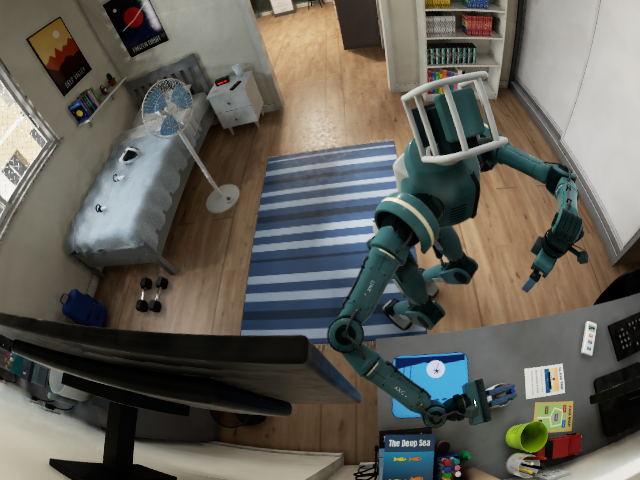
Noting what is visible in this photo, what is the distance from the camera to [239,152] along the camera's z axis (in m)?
2.970

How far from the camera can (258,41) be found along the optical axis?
257.1 cm

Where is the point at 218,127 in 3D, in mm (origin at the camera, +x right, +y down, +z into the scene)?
(-1184, -1312, 3361)

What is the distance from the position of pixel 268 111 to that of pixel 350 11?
189.8 centimetres

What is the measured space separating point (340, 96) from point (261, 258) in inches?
81.45

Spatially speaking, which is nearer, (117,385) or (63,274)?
(117,385)

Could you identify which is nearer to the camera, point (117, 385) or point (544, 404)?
point (117, 385)

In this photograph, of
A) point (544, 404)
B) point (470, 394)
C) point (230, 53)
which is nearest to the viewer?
point (470, 394)

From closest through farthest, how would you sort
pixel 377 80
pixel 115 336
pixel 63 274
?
pixel 115 336 → pixel 63 274 → pixel 377 80

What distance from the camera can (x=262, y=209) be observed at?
245.2 cm

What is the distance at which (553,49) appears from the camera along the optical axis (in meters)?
1.799

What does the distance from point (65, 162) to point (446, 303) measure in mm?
3249

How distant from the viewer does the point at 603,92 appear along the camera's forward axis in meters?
1.331

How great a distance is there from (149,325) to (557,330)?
2468 mm

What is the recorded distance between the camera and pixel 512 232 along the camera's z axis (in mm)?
1879

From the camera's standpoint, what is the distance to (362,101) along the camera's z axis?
3042 mm

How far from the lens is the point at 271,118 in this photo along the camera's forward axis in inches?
125.98

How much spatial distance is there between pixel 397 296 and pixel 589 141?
1.891 metres

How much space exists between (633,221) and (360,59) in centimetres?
359.3

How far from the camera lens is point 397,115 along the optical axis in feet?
9.180

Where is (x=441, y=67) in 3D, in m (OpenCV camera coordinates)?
(1.144, -1.624, 2.488)

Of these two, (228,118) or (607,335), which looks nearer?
(607,335)

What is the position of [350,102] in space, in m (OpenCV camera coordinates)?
(0.321, -1.448, 3.071)
